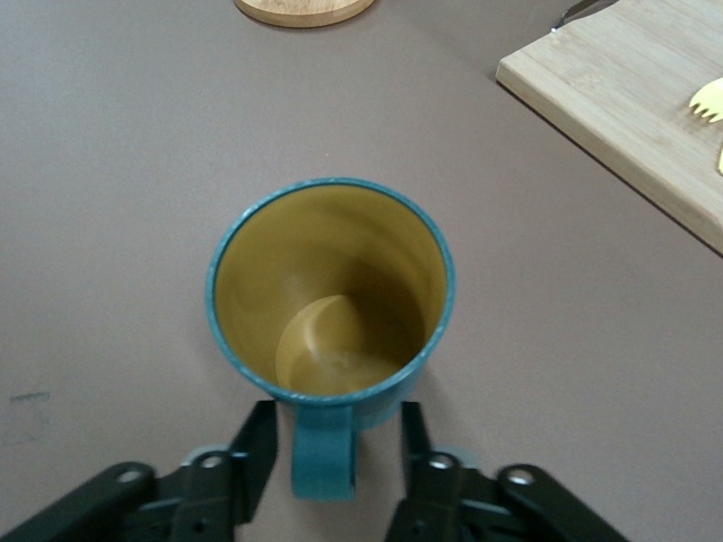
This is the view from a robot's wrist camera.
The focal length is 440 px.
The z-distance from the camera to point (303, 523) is 0.195 m.
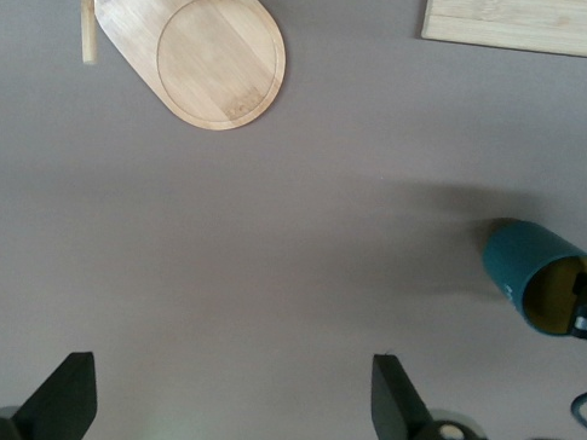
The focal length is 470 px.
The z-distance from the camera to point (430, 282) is 0.545 m.
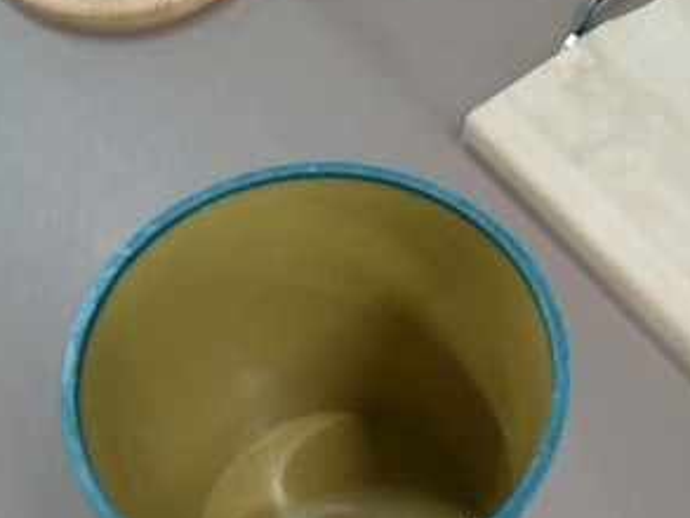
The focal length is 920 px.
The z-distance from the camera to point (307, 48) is 0.426 m.
